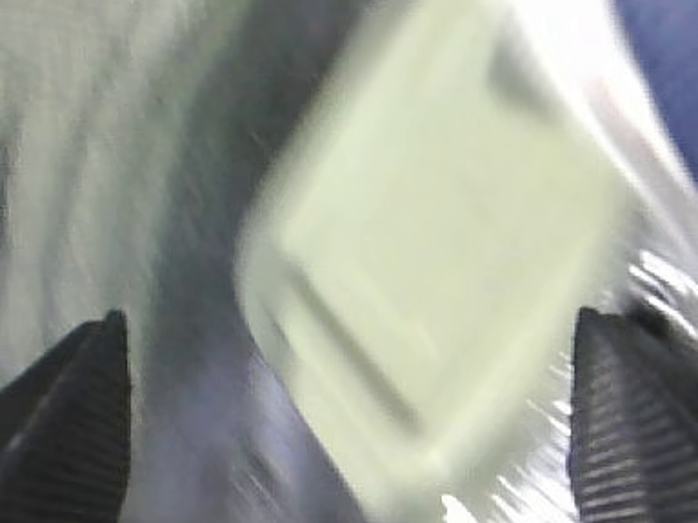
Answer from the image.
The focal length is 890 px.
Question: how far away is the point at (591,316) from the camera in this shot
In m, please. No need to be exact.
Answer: Approximately 0.12 metres

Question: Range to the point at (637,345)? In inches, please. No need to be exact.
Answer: Approximately 4 inches

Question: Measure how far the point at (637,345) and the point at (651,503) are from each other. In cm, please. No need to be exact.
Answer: Approximately 2 centimetres

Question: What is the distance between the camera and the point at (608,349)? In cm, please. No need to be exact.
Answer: Approximately 11 centimetres

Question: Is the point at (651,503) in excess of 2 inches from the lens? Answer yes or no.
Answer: Yes

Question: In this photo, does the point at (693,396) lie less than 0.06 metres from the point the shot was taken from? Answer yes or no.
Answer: No

